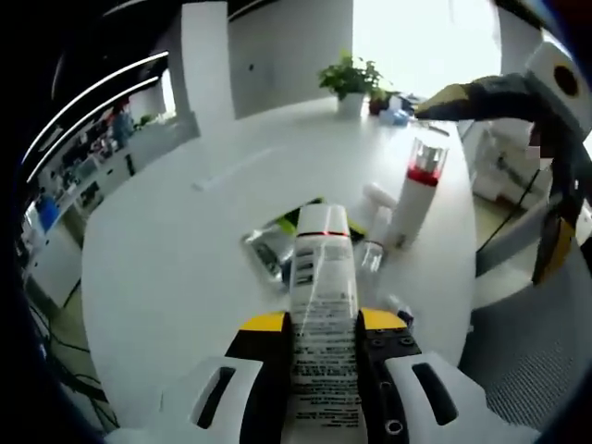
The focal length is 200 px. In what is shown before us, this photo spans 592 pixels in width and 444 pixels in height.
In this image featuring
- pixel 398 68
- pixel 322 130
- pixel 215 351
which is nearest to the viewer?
pixel 215 351

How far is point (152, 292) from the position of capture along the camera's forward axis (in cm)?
21.6

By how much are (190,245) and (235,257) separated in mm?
99

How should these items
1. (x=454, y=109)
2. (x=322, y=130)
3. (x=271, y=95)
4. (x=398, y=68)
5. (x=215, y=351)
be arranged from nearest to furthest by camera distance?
1. (x=454, y=109)
2. (x=215, y=351)
3. (x=322, y=130)
4. (x=398, y=68)
5. (x=271, y=95)

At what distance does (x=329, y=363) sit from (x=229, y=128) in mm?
1054

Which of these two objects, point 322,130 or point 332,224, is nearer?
point 332,224

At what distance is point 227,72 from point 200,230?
106.46 inches

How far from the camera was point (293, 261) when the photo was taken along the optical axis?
0.13 meters

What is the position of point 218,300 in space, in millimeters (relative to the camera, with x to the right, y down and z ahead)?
(-123, 93, 219)

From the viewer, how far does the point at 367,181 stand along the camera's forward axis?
0.40m

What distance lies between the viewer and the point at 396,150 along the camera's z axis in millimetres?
540

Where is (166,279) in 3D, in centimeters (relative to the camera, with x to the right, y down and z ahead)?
(-23.1, 8.1, 23.5)

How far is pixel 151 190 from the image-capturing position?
1.477 feet

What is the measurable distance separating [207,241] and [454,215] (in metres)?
0.46

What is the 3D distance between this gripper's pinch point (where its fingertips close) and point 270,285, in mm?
125

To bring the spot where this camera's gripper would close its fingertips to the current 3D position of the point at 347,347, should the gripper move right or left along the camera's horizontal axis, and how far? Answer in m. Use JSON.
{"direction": "right", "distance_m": 0.019}

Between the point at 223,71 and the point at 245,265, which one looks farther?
the point at 223,71

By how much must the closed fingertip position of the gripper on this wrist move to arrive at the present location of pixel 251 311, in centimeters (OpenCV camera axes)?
(-7.3, 4.9, 8.6)

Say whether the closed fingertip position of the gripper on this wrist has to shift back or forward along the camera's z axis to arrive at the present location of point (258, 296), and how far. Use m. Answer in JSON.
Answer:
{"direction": "forward", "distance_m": 0.100}

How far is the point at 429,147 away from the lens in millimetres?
157

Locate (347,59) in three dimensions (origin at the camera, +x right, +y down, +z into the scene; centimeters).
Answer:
(16.8, -87.2, 73.3)

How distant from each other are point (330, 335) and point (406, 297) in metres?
0.16

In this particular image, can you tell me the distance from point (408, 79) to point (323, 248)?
239.7cm

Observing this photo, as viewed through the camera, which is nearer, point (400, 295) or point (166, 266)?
point (400, 295)

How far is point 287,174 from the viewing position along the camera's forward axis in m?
0.43

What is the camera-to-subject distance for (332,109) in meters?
1.03

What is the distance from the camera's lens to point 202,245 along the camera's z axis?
28.6 cm
